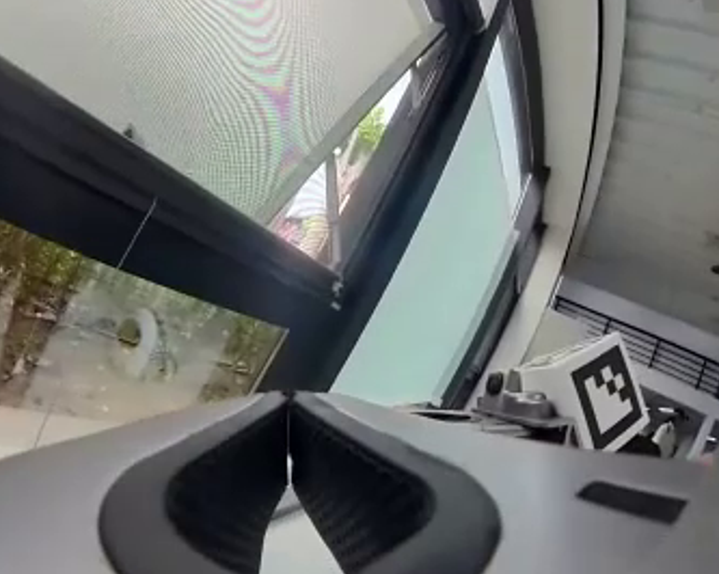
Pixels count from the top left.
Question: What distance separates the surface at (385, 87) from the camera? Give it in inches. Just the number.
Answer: 29.0

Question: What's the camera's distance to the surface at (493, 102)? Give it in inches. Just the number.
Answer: 48.7

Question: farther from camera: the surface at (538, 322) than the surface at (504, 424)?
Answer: yes

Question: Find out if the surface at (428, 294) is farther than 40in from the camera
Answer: yes

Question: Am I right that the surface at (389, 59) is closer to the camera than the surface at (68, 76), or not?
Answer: no

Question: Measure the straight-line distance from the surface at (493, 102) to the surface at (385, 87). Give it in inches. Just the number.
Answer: 29.9

